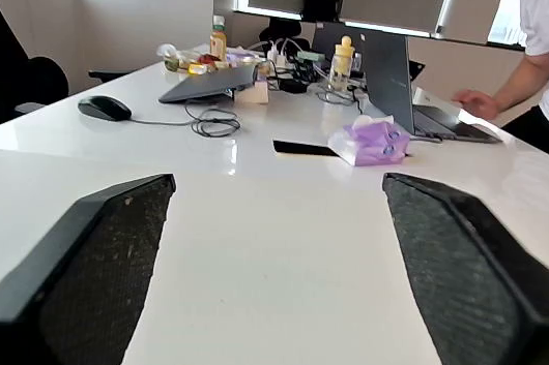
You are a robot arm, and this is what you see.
check: width of the purple tissue pack located at column 372, row 144 < 200 mm?
(A) Yes (B) No
A
Need depth of the purple tissue pack located at column 372, row 144 from the camera.
(A) 840 mm (B) 574 mm
B
how long the purple tissue pack located at column 372, row 144 is?
(A) 152 mm (B) 285 mm
A
For this image, determine the depth of the mouse located at column 104, row 109.
(A) 316 mm (B) 626 mm
B
